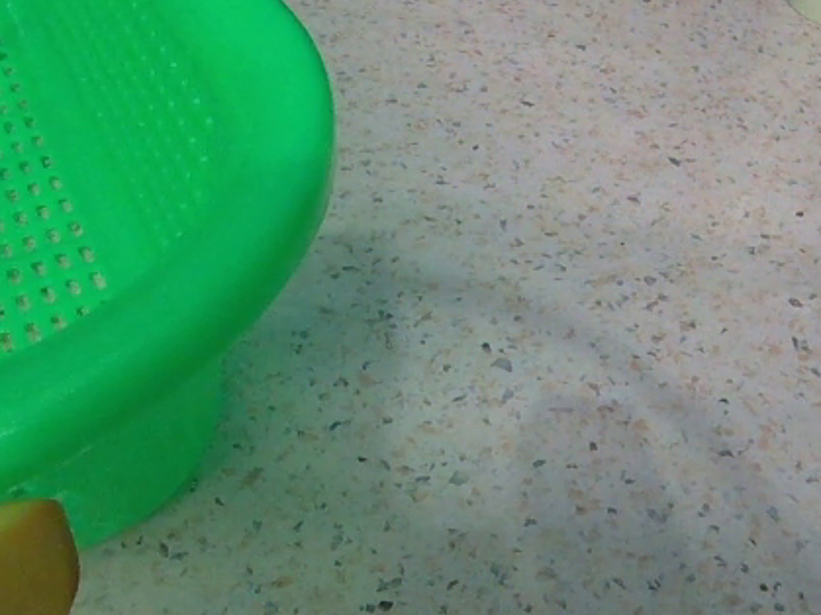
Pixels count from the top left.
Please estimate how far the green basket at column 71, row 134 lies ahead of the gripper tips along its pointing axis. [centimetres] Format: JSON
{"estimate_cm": 17.8}
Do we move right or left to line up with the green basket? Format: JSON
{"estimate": "left"}
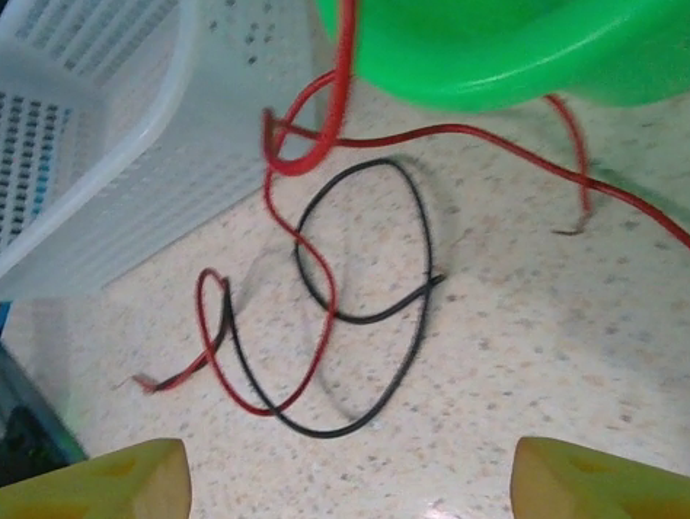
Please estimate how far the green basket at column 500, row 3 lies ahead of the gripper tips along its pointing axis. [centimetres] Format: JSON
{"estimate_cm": 16.8}
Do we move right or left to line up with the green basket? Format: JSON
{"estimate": "right"}
